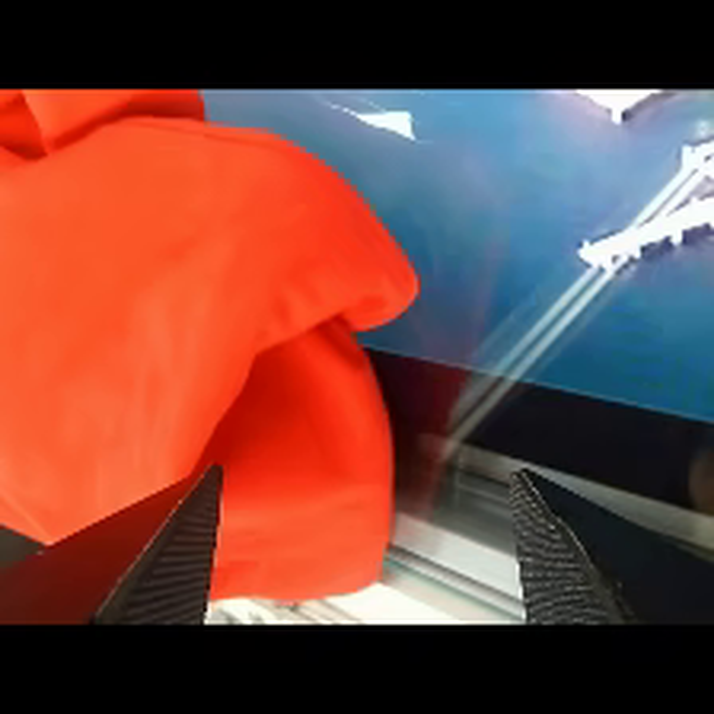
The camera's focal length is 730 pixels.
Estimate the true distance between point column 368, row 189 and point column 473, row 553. Taking depth into account, point column 368, row 189 and point column 473, row 553 are 139 millimeters apart.
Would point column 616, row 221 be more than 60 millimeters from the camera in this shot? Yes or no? yes
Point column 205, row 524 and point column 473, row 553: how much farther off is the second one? Behind point column 205, row 524, at a greater camera distance, sits point column 473, row 553, by 107 millimeters.
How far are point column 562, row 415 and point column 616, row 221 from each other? distance from point column 562, row 415 to point column 616, row 221 is roughly 60 millimeters
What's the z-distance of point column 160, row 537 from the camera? From the look of it, point column 160, row 537 is 140 millimeters from the camera.
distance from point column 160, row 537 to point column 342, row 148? The 3D distance between point column 160, row 537 and point column 342, row 148 comes to 110 millimeters.
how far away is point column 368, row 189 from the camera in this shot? In this image, the depth of point column 368, row 189 is roughly 191 millimeters.
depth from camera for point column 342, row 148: Point column 342, row 148 appears at a camera distance of 188 millimeters.
